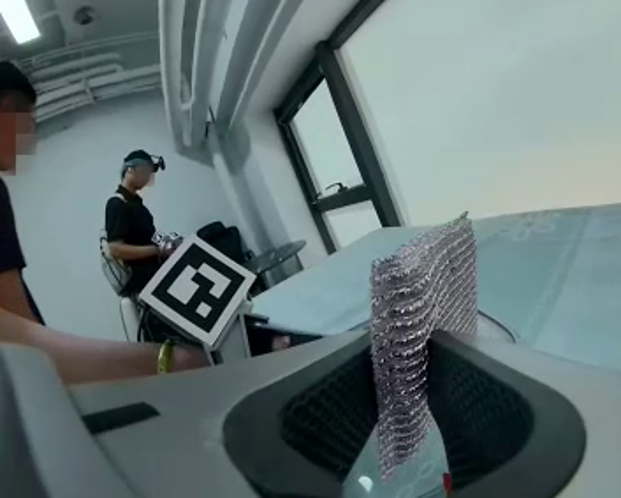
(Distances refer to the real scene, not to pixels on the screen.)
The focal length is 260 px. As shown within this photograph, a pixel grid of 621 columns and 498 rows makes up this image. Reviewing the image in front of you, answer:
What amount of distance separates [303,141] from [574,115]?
74.21 inches

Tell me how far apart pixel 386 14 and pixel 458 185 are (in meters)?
0.88

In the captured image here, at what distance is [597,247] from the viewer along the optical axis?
26.1cm

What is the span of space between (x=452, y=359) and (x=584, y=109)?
930 mm

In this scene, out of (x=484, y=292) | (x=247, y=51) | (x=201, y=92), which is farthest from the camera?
(x=201, y=92)

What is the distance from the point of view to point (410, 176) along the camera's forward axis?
4.114ft

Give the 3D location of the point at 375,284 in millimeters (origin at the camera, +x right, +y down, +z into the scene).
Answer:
(22, 13, 92)

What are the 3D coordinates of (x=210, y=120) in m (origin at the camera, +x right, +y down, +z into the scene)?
(-1.056, -1.208, 2.539)

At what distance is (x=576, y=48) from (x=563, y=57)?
0.05 m

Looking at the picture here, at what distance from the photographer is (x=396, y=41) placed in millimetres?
926

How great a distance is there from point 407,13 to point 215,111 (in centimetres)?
211.3

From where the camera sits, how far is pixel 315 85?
1559 mm

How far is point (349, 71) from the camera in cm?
128.0

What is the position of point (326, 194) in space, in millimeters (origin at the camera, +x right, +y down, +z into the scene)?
(113, -425, 2095)

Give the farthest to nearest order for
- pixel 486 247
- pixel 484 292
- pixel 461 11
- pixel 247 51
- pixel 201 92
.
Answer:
pixel 201 92 > pixel 247 51 > pixel 461 11 > pixel 486 247 > pixel 484 292

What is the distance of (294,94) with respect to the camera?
5.839ft

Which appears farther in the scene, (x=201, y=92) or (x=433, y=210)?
(x=201, y=92)

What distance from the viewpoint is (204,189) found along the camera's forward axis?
2939 mm

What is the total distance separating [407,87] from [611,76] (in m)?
0.84

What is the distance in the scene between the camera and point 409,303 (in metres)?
0.09

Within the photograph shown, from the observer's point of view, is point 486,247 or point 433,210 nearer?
point 486,247

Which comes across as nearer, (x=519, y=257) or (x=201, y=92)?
(x=519, y=257)

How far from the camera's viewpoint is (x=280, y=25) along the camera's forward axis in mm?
1088
